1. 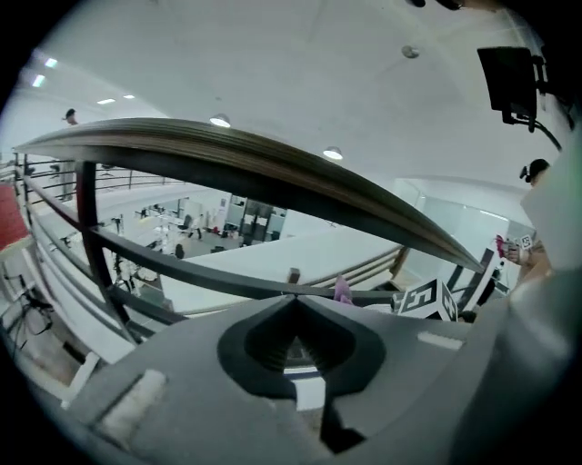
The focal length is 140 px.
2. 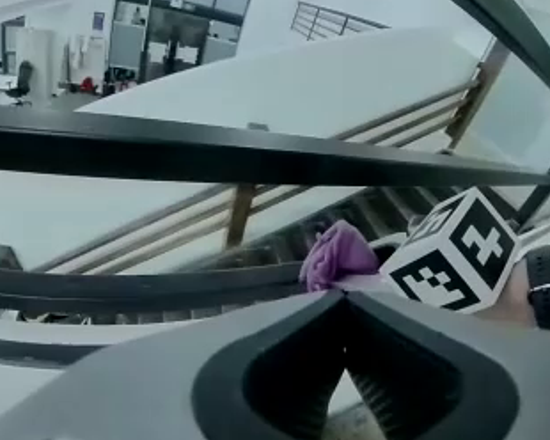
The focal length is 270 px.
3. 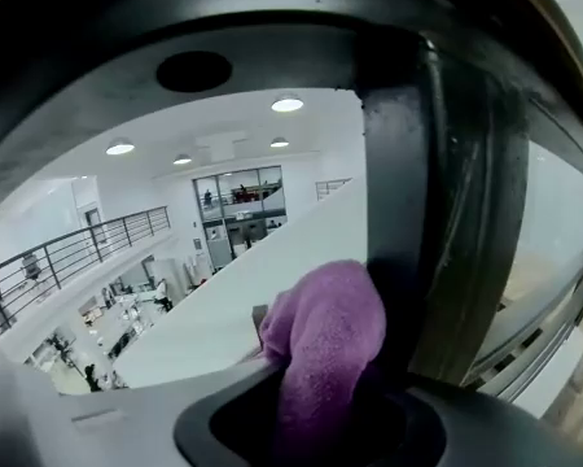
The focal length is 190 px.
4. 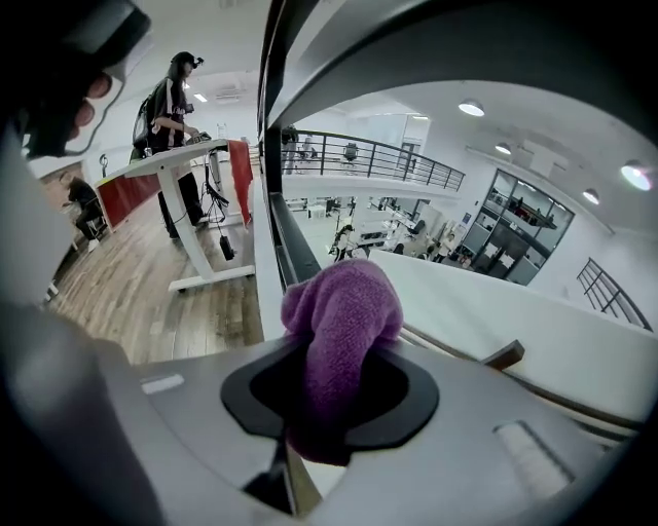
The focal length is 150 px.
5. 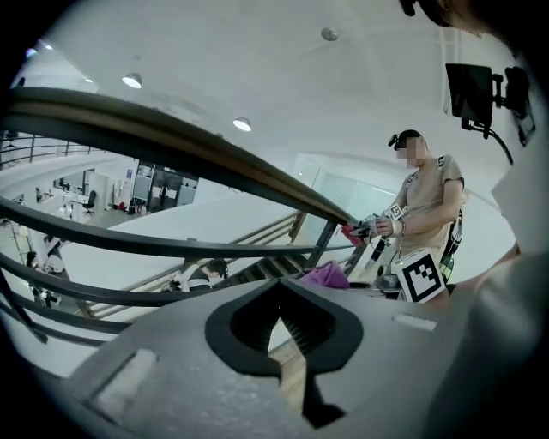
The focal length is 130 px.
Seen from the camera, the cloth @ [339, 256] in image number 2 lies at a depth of one foot.
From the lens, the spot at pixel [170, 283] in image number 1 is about six feet away.
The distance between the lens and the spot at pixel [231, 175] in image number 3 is twenty-four feet.
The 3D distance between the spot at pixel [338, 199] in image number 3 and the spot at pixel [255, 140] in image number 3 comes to nineteen feet.
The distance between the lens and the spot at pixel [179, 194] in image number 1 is thirteen feet.
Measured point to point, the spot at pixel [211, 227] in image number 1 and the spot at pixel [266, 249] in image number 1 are twenty-two feet apart.
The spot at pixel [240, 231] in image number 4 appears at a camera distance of four feet.
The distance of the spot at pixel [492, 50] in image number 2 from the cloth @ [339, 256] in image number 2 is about nine feet.
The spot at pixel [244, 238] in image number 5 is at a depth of seven feet.
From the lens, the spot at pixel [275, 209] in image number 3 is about twenty-six feet away.
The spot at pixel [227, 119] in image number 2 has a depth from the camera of six feet.
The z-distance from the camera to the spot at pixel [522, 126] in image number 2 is nine feet.
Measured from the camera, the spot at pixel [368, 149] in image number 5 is six feet away.
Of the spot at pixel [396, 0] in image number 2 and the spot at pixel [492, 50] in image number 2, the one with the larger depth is the spot at pixel [396, 0] in image number 2.
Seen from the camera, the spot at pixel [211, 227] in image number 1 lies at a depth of twenty-four feet.
